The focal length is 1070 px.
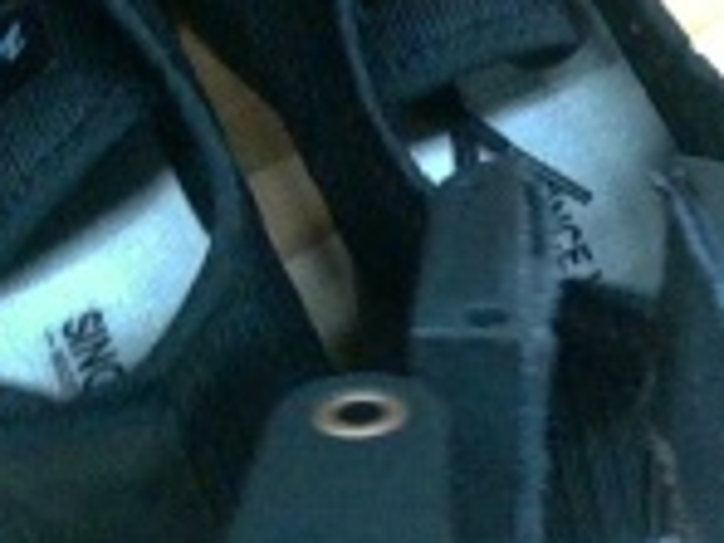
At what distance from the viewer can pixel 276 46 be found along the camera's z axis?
0.646 feet

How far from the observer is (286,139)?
0.274 metres

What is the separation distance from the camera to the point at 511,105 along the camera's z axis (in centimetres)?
18.6

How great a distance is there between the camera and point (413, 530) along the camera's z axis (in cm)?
6.3

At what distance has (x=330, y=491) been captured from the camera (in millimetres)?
67

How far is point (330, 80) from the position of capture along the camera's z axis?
17.9 centimetres

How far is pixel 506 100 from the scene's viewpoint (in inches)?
7.35
